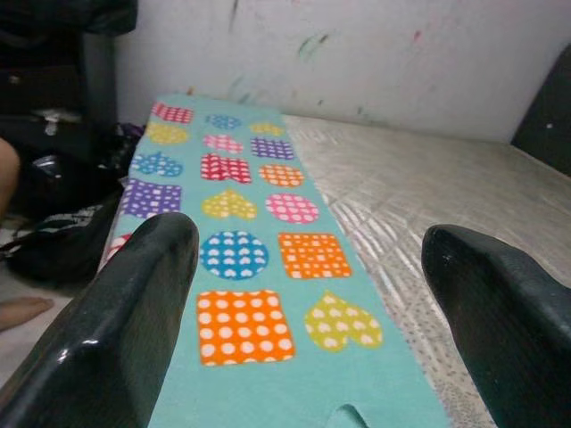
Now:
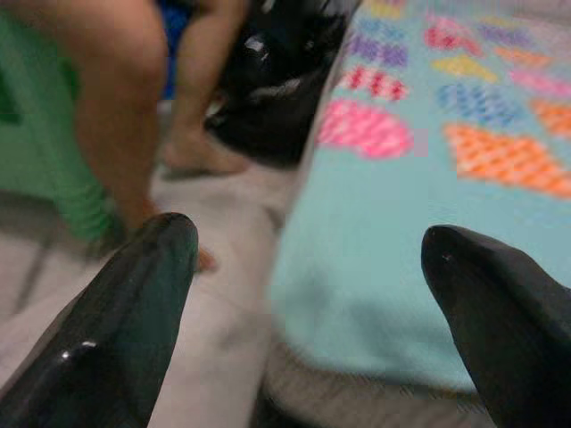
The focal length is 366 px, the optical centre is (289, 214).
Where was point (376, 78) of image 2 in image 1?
hidden
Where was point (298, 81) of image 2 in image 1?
[93, 211]
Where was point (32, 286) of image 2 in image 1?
out of view
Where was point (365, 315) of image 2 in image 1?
out of view
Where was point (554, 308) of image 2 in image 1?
on the gripper
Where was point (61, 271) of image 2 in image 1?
out of view
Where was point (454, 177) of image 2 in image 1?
[193, 368]
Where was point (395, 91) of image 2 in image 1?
hidden
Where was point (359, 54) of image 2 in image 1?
[131, 212]
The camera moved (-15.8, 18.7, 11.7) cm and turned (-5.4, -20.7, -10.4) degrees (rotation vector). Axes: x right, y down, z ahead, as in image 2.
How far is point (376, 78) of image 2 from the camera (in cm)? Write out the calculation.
In image 1: hidden, so can't triangulate
Estimated depth ≈ 60.1 cm
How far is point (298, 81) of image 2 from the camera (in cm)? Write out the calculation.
In image 1: (93, 211)
Lens distortion: small
With the camera's turn undone = (93, 211) rotated by (5.4, 20.7, 10.4) degrees = (246, 158)
Parallax in y = 158 - 81 = 77 px
Pixels from centre = 158 - 214 = -56 px
Depth = (focal length * move down - pixels from centre * move ahead) / parallax = (366 * 18.7 - (-56) * 11.7) / 77 = (6844.2 - (-655.2)) / 77 = 7499.4 / 77 = 97.4 cm
